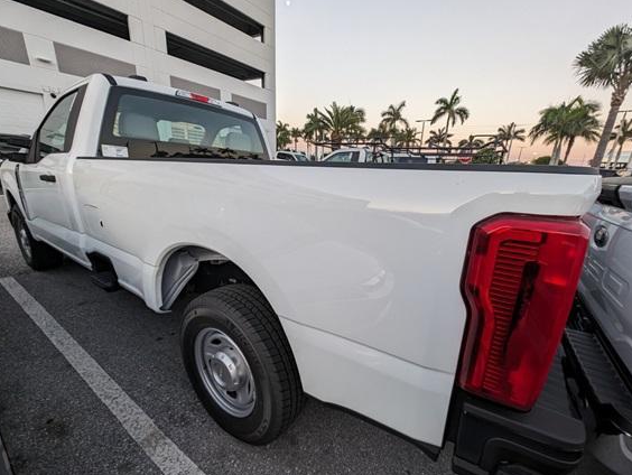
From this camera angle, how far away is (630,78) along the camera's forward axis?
15.7 meters

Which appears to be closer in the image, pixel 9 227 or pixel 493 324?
pixel 493 324

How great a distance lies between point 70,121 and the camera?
2.77m

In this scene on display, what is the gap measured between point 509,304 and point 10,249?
22.5 feet

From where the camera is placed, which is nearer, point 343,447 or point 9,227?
point 343,447

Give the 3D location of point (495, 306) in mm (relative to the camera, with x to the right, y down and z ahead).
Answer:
(539, 206, 873)

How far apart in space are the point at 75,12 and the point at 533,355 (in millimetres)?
25200

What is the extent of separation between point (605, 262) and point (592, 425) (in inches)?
37.7

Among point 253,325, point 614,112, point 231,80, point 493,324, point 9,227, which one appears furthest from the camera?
point 231,80

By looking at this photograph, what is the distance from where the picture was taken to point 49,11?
1800 cm

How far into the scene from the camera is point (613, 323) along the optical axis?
4.60ft

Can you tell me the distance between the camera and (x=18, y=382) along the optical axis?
7.24 feet

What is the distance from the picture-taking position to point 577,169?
2.61ft

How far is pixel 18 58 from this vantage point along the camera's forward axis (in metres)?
14.3

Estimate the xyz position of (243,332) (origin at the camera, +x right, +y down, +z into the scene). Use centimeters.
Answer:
(-35, 47, 151)

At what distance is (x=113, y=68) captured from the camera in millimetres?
17408

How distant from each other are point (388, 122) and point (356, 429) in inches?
1906

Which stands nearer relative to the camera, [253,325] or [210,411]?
[253,325]

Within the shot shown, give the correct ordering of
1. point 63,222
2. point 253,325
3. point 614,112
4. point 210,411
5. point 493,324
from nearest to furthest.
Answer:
point 493,324 < point 253,325 < point 210,411 < point 63,222 < point 614,112

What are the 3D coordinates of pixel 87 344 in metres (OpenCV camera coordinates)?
(-1.89, 0.90, 2.65)

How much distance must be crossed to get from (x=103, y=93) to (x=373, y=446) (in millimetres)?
3239

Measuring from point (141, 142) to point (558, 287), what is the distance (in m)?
3.10

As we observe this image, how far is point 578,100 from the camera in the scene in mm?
33212
